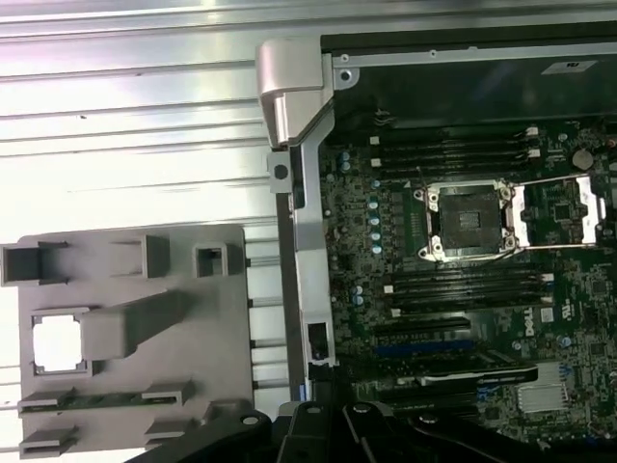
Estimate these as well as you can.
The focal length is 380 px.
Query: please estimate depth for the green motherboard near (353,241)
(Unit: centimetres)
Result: 35.9 centimetres
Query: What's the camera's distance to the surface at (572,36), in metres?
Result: 0.215 metres
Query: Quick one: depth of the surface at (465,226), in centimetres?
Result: 35.9 centimetres
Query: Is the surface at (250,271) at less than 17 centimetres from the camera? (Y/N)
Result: N
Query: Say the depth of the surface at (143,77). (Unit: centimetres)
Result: 37.9 centimetres
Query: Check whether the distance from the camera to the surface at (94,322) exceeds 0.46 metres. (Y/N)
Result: N
